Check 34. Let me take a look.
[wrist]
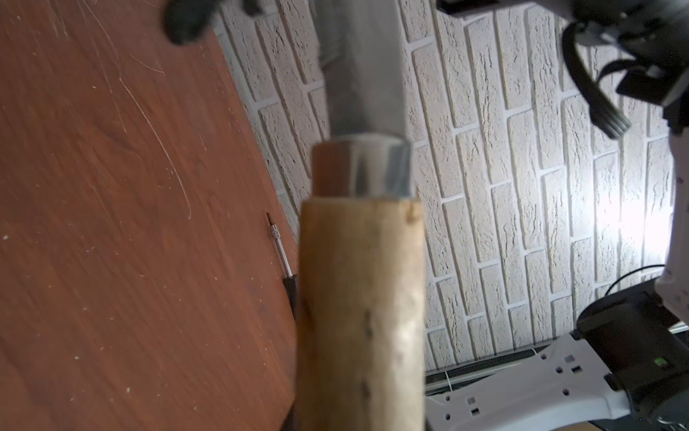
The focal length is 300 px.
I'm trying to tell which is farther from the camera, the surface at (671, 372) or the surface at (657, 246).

the surface at (657, 246)

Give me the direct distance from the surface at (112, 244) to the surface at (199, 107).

19.9 centimetres

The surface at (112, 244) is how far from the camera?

19.5 centimetres

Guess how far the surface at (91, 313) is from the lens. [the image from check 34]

17.2 centimetres

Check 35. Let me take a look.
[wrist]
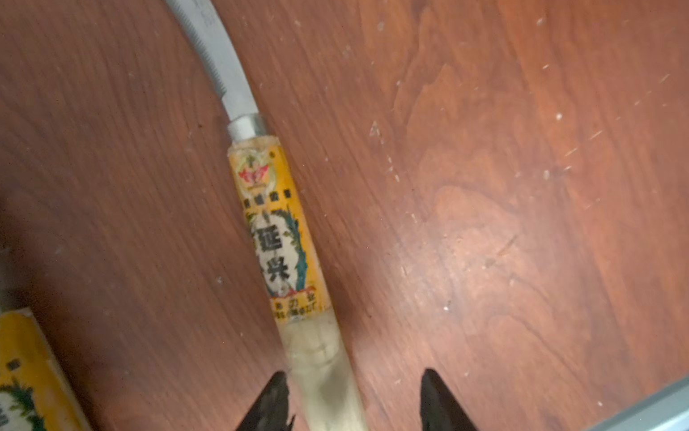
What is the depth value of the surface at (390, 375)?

14.2 centimetres

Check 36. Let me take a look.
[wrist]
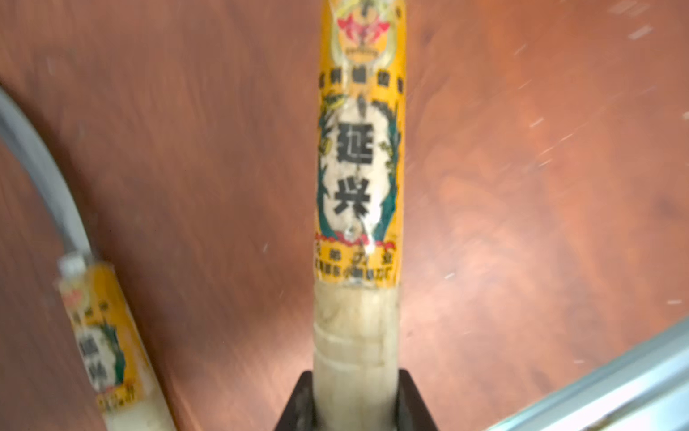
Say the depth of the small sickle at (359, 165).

6.7 centimetres

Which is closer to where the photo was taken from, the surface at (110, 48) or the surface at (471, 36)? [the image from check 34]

the surface at (110, 48)

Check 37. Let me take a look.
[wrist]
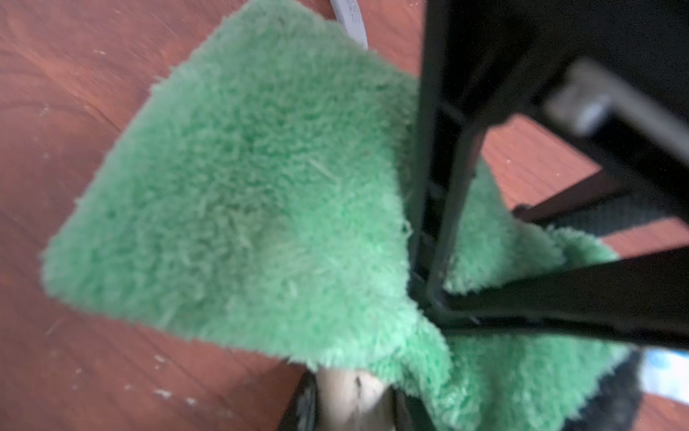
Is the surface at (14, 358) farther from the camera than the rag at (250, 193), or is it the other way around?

the surface at (14, 358)

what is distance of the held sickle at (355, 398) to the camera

8.0 centimetres

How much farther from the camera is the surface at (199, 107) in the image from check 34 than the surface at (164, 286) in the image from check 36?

18.2 centimetres

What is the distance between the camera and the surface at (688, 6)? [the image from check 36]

16.4 centimetres

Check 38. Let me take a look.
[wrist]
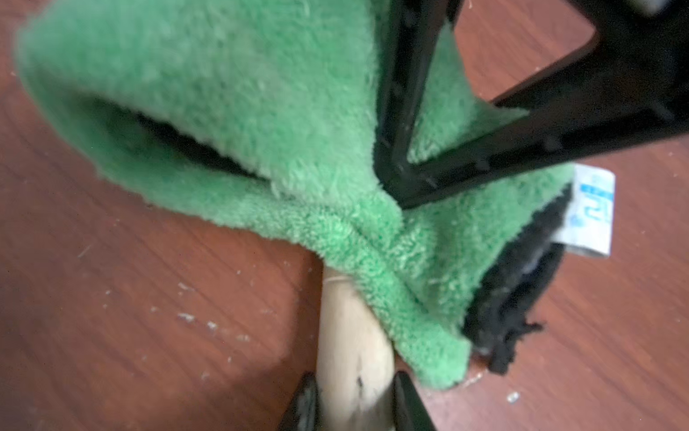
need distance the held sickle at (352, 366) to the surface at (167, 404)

5.5 centimetres

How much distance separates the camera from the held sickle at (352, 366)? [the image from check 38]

8.5 centimetres

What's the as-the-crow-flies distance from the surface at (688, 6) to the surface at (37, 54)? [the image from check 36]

35.4 centimetres

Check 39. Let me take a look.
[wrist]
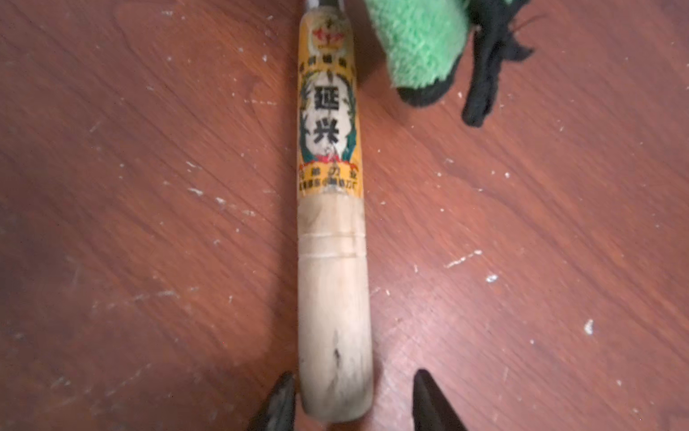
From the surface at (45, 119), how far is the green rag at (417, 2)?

12.1 centimetres

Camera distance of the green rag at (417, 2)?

7.6 centimetres

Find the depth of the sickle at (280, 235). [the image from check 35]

11.2 centimetres

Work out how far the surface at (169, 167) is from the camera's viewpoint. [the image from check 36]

15.9 centimetres

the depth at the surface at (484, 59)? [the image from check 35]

12.9 centimetres

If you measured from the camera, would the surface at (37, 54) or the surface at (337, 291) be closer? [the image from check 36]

the surface at (337, 291)

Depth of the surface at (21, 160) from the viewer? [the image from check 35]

12.8 centimetres

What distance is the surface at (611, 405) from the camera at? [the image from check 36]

17.4 centimetres

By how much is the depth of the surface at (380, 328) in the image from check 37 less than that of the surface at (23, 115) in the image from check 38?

4.1 centimetres

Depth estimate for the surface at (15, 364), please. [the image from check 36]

16.3 centimetres

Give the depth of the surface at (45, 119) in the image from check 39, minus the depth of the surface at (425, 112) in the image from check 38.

2.3 centimetres

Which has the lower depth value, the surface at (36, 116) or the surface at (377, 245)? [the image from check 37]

the surface at (377, 245)

